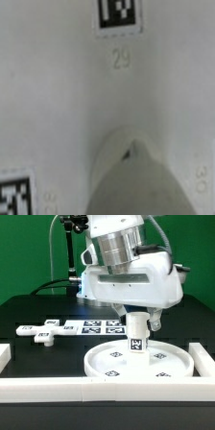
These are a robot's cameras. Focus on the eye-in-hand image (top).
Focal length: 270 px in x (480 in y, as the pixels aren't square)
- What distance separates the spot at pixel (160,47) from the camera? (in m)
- About 0.15 m
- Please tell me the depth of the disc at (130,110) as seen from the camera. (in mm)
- About 152 mm
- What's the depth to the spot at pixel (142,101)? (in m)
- About 0.15 m
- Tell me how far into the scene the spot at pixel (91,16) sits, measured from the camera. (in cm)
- About 15 cm
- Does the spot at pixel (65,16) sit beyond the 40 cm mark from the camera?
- Nope
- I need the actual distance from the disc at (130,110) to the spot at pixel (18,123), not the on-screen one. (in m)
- About 0.06 m
